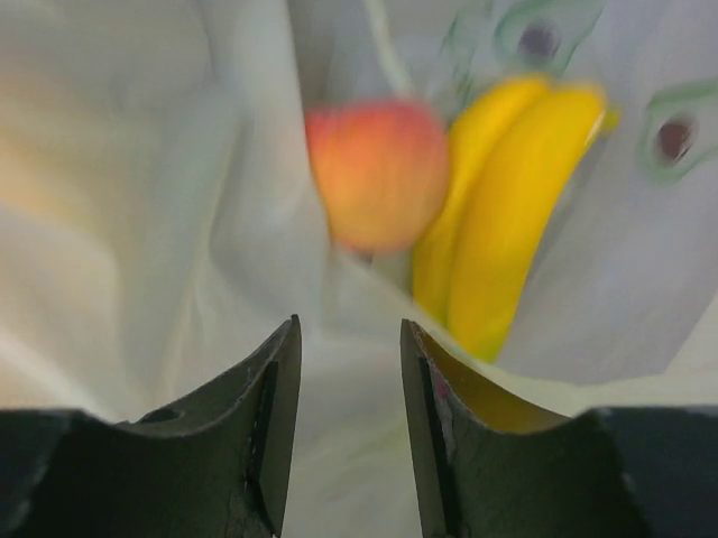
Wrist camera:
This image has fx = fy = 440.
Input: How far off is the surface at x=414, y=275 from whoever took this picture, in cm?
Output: Around 22.9 cm
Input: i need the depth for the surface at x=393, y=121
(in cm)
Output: Around 18.8 cm
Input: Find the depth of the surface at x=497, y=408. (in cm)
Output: Around 7.7 cm
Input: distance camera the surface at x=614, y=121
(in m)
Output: Around 0.242 m
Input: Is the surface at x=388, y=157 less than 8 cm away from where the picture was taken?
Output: Nope
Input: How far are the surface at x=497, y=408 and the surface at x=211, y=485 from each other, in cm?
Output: Around 4.8 cm
